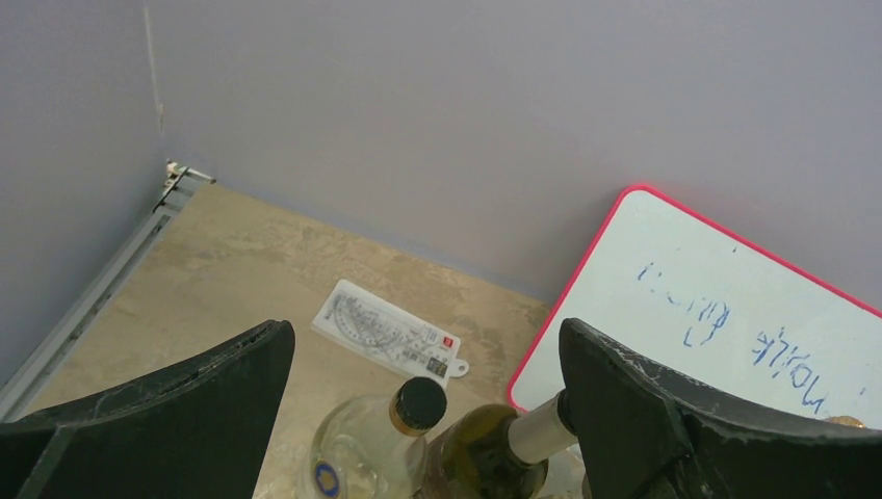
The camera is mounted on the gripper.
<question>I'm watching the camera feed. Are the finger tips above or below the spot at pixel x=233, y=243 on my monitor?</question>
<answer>below</answer>
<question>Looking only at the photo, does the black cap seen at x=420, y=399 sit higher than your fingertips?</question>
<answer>no</answer>
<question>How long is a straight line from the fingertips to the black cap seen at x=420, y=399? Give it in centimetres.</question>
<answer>11.6 centimeters</answer>
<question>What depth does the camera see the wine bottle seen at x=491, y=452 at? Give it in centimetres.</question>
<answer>29.7 centimeters</answer>
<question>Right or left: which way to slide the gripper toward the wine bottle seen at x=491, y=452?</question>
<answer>right</answer>
